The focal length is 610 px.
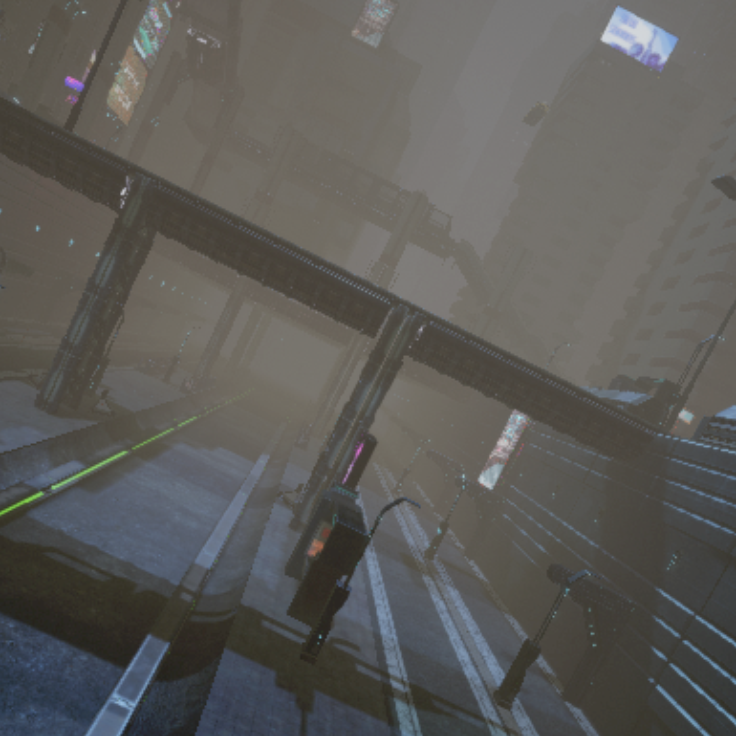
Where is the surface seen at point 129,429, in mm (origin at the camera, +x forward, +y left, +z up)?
(35087, 14215, -3751)

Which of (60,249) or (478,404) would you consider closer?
(60,249)

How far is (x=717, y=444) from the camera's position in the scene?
86.0 ft

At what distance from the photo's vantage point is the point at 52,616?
602 inches

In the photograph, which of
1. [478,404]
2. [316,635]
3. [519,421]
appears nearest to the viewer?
[316,635]

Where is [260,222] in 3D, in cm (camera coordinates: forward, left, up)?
(7319, 1292, 1678)

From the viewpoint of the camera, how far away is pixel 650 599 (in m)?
24.1

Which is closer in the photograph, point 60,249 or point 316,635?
point 316,635

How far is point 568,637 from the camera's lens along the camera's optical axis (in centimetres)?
2808

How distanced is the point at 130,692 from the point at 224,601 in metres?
7.12

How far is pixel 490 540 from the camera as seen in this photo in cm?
4203

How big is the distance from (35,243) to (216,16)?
3002 cm

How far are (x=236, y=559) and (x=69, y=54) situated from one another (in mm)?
53835

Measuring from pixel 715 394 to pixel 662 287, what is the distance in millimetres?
14902

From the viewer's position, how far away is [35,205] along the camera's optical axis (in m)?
43.8

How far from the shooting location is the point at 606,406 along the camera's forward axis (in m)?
30.2

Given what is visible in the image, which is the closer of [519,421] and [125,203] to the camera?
[125,203]

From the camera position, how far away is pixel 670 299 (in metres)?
67.0

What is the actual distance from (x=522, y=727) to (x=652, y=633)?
21.1 ft

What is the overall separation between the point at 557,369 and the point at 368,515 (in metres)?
45.6

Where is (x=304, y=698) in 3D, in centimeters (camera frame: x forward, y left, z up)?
(1543, 169, -879)

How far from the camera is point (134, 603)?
1791cm

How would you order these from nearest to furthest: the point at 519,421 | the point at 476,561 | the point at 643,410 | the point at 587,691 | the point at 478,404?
the point at 587,691, the point at 643,410, the point at 476,561, the point at 519,421, the point at 478,404
